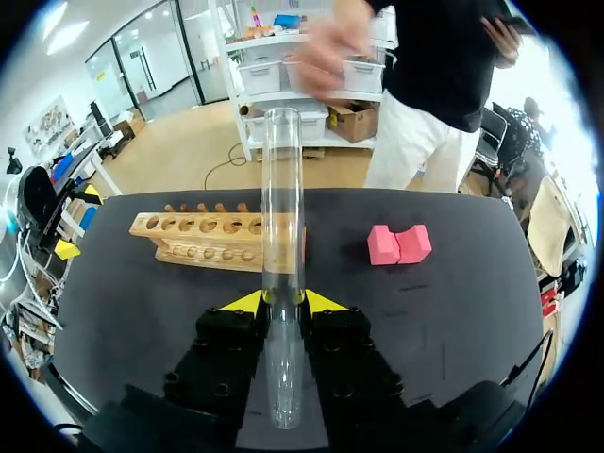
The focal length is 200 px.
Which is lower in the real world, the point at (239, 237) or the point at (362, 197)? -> point at (362, 197)
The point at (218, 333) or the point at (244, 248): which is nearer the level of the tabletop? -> point at (244, 248)
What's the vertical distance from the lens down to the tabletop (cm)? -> 25.0
